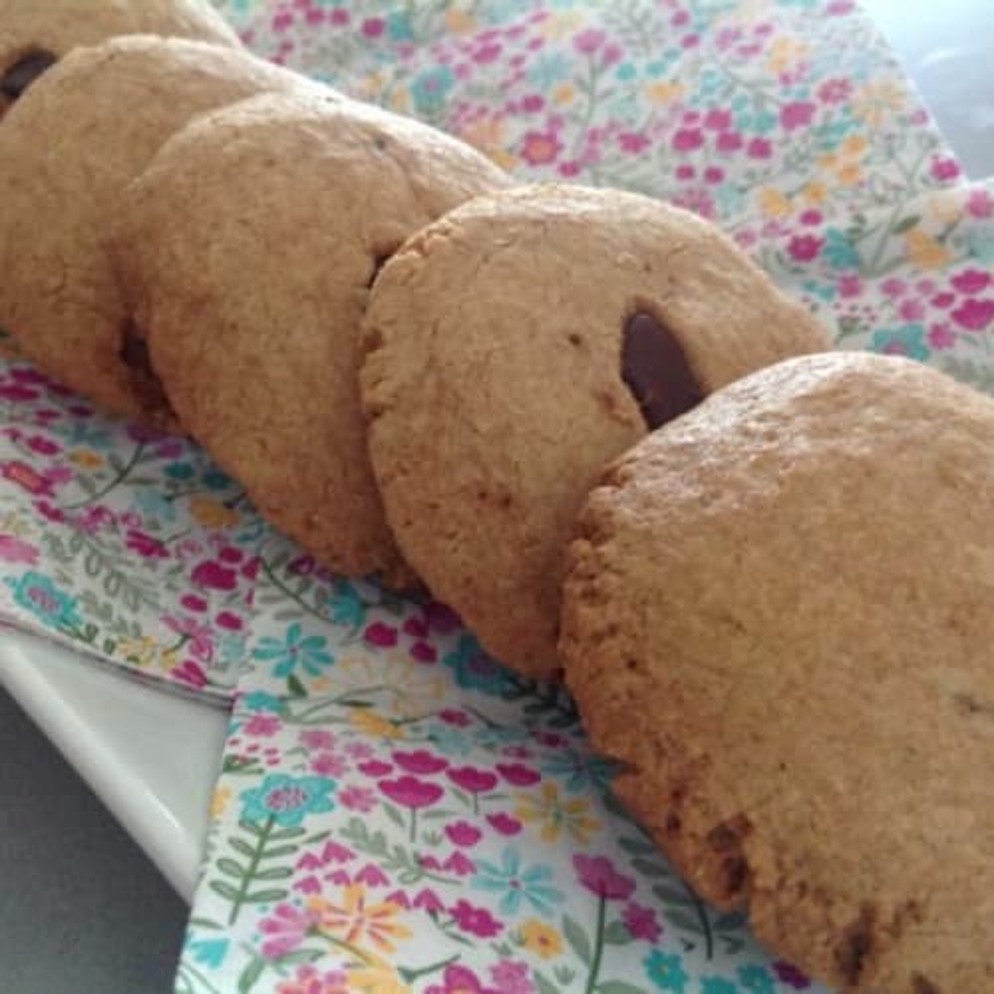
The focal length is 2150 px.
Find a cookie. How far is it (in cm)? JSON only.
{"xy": [545, 382], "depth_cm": 30.5}
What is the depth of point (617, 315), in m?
0.316
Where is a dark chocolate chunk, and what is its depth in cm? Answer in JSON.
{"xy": [657, 370], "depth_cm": 31.6}
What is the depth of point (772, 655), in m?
0.272
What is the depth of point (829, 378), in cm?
29.7
